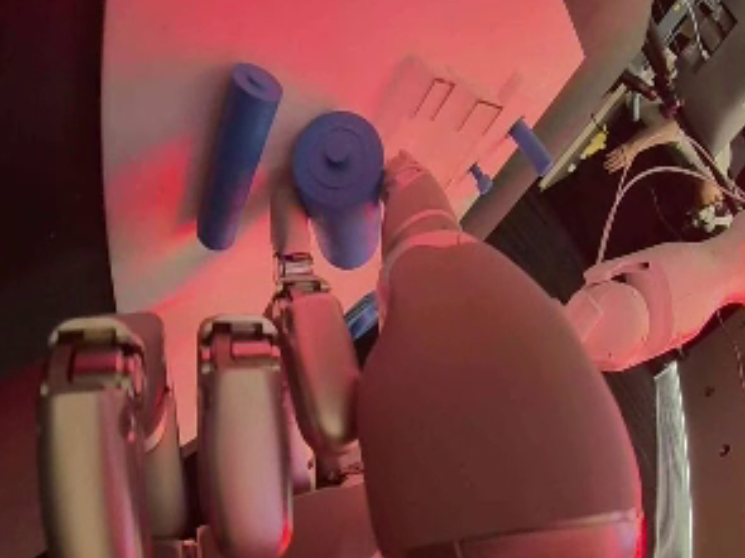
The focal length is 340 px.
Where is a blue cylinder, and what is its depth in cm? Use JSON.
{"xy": [236, 150], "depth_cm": 8.4}
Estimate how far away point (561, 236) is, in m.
2.33
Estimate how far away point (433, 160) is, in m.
0.17
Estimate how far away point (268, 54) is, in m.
0.09
